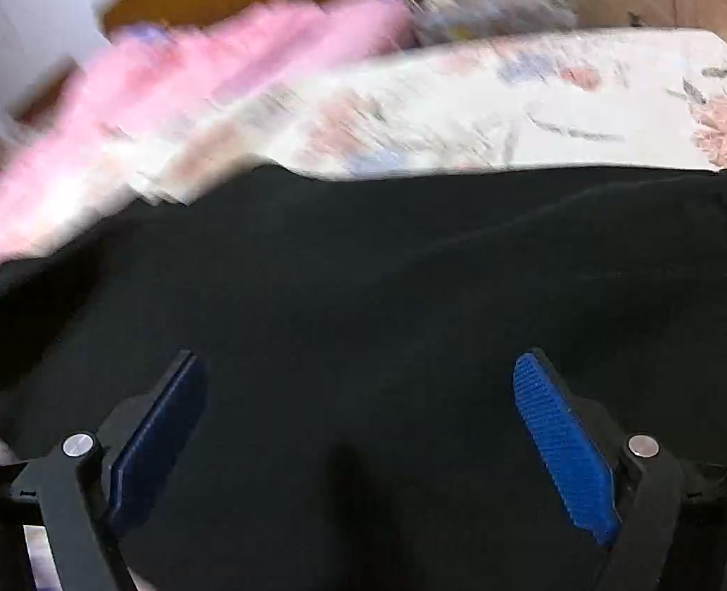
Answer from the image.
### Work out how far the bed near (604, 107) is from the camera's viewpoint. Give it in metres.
The camera is 0.281 metres from the bed near (604, 107).

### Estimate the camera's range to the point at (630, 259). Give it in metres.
Close to 0.164 metres.

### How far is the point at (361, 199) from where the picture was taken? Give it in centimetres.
26.5 centimetres.

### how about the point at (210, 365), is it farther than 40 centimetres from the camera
No.

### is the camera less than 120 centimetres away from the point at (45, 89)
No.

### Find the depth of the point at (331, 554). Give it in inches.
Approximately 5.7 inches.

